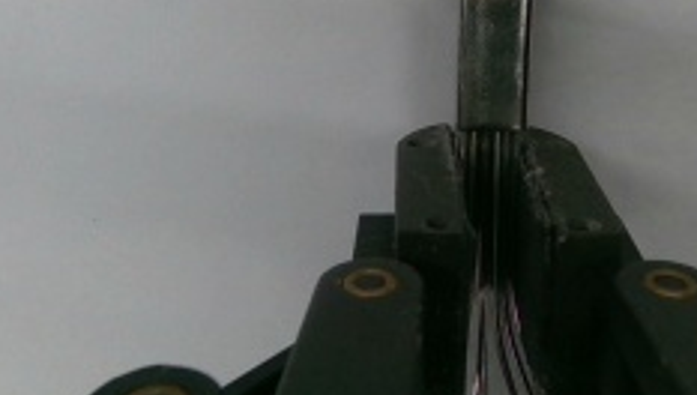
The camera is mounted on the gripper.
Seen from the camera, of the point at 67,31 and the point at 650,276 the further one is the point at 67,31.
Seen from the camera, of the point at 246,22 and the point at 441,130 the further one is the point at 246,22.
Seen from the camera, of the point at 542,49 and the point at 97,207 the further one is the point at 97,207.
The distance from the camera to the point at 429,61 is 11 cm.
